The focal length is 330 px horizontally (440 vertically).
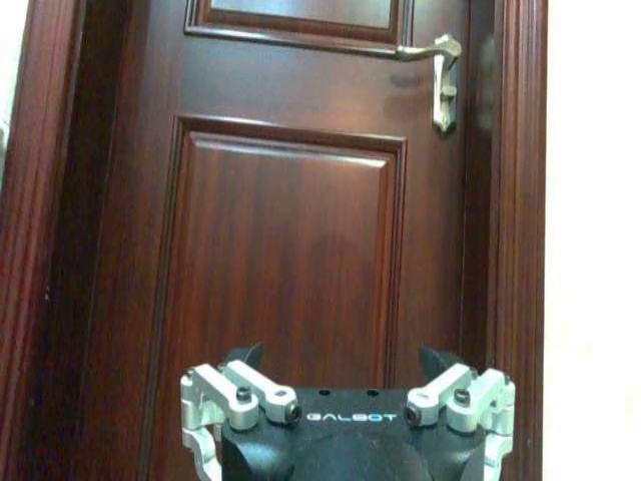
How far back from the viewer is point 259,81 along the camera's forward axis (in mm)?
634

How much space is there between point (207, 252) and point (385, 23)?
1.564 feet

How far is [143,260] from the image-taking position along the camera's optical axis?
598 millimetres

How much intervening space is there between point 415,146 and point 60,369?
0.672 meters

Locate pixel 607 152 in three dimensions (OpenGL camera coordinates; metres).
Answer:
(0.446, 0.107, -0.519)

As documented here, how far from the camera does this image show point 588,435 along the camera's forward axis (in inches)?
18.86

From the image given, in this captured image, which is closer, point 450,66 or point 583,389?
point 583,389

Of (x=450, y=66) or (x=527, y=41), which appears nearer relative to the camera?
(x=527, y=41)

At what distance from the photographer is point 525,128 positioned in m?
0.505

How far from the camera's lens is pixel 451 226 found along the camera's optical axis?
60.9 cm

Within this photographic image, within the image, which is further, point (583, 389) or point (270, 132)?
point (270, 132)

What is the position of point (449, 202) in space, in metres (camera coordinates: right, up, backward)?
(0.231, 0.056, -0.613)

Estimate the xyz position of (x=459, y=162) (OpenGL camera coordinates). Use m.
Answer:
(0.252, 0.114, -0.620)

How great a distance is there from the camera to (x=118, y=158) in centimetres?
61.0

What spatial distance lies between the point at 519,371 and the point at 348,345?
0.268 meters

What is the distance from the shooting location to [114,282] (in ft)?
1.941

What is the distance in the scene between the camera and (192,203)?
61.3cm

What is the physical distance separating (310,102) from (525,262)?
0.420m

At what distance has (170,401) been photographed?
0.582 meters

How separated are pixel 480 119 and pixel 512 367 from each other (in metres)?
0.317

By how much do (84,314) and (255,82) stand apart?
0.437 meters
